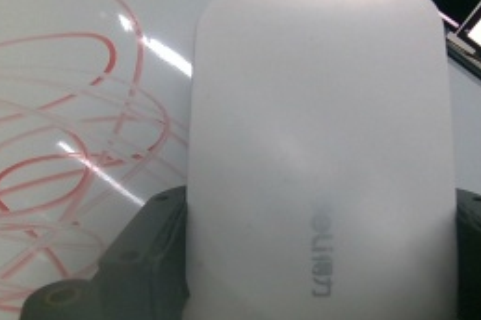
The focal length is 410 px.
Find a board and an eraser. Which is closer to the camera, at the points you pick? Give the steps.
Board: pixel (4, 23), depth ≈ 12.5 cm
Eraser: pixel (322, 190), depth ≈ 8.6 cm
Depths: 8.6 < 12.5
Closer: eraser
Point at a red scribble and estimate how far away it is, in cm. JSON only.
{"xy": [4, 181], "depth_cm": 12.1}
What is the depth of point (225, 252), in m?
0.087
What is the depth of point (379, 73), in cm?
9.0
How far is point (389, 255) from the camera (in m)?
0.085
